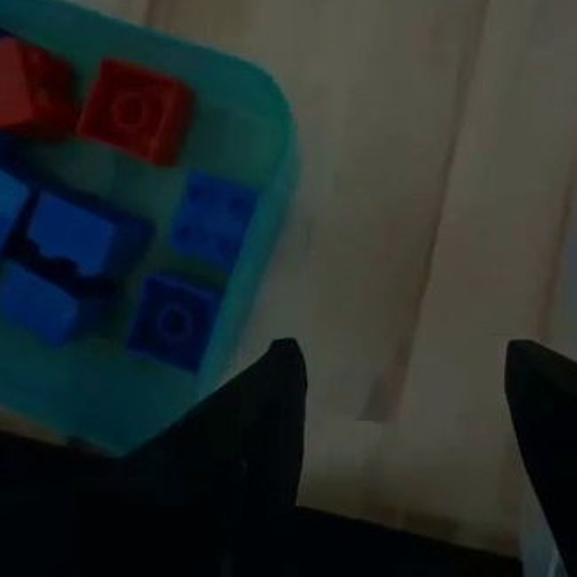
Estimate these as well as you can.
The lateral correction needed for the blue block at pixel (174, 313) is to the left.
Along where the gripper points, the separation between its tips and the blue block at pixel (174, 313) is ten centimetres.
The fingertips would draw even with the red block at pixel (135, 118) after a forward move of thirteen centimetres.
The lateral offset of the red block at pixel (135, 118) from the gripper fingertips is ten centimetres left.
